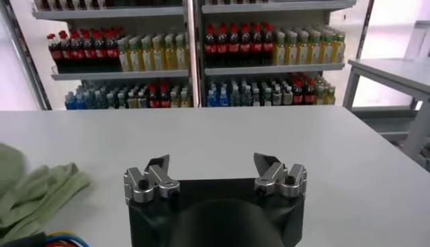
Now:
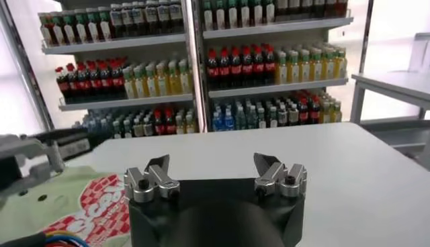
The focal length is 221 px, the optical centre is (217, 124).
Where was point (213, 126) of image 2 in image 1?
[207, 104]
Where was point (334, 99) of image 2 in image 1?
[329, 84]
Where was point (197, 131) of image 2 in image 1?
[192, 106]
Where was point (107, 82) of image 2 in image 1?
[102, 52]
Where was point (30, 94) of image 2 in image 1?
[21, 61]
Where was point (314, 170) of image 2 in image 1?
[298, 147]
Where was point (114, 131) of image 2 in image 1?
[108, 103]
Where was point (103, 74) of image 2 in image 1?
[97, 44]
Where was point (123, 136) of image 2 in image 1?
[117, 109]
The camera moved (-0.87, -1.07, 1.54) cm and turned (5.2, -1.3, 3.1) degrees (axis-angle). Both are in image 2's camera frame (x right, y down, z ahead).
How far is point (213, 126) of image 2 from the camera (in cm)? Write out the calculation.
Match in image 1: (207, 104)
Lens distortion: small
Without the rotation = (207, 104) rotated by (-5.2, 1.3, -3.1) degrees = (212, 125)
Shift in x = 212 - 213 = -1 px, too small to triangulate
Depth by eye: about 144.9 cm
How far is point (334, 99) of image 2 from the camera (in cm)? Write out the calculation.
Match in image 1: (329, 84)
Lens distortion: small
Without the rotation = (329, 84) rotated by (-5.2, 1.3, -3.1) degrees = (332, 98)
Shift in x = 332 - 334 = -2 px, too small to triangulate
Depth by eye: about 141.5 cm
